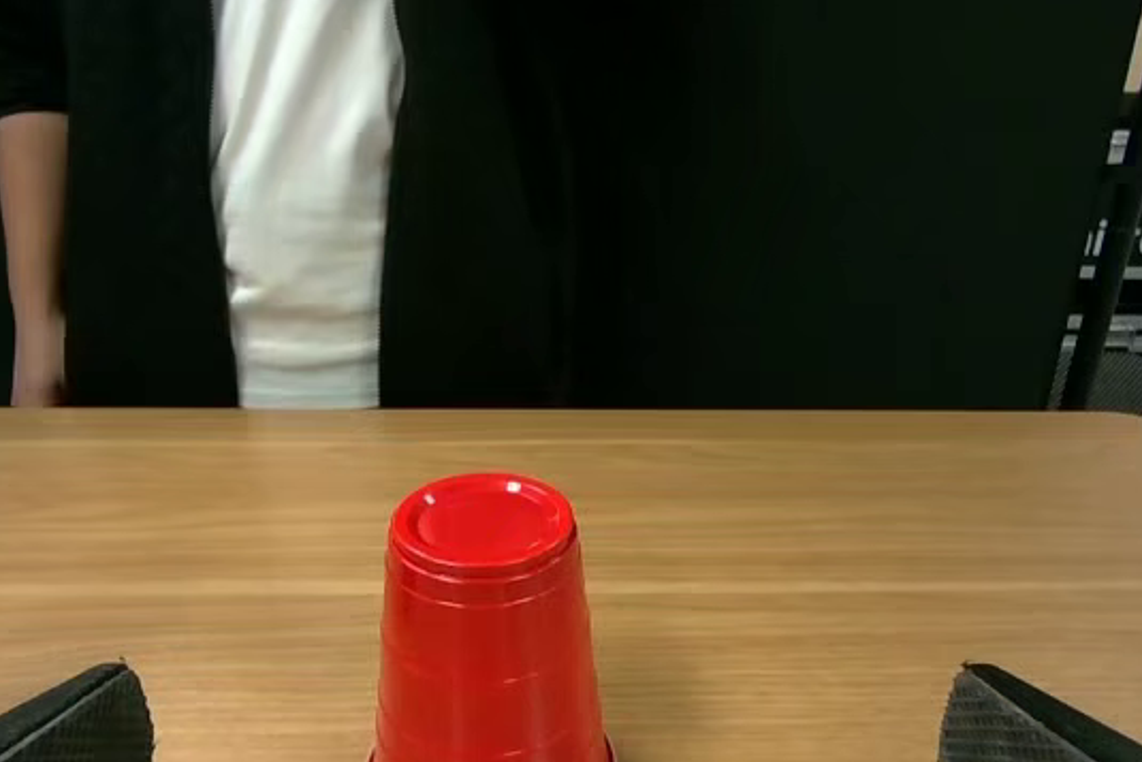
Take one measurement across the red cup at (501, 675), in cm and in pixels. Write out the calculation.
True span ≈ 7.3 cm
Edge pixels: (381, 675), (594, 675)
Span in the image = 594 − 381 = 213 px
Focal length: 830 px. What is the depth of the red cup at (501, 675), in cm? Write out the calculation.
Distance from the camera = focal length × true span / span in the image = 830 × 7.3 / 213 = 28.4 cm
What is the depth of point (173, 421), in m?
0.627
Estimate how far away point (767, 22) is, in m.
0.715
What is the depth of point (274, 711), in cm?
35.1
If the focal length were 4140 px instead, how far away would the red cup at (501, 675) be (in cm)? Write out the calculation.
Distance from the camera = focal length × true span / span in the image = 4140 × 7.3 / 213 = 141.9 cm
